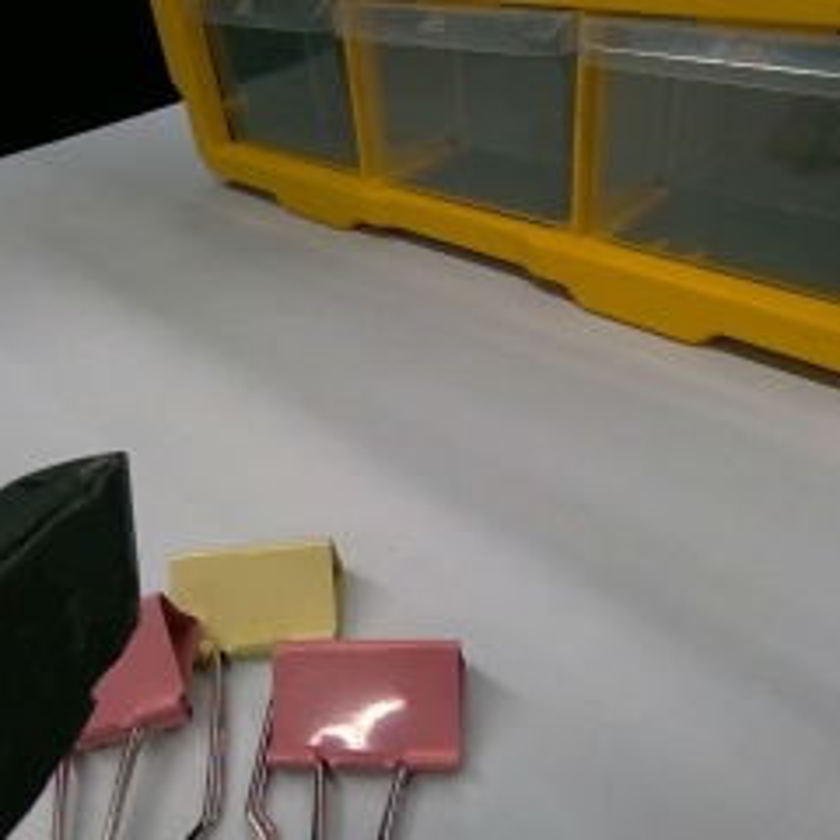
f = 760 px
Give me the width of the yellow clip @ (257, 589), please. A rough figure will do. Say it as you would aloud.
twenty-six millimetres
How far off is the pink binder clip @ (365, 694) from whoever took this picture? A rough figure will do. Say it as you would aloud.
one hundred sixty-five millimetres
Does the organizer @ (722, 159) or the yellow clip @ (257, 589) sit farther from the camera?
the organizer
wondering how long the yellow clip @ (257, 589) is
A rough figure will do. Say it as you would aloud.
thirty-nine millimetres
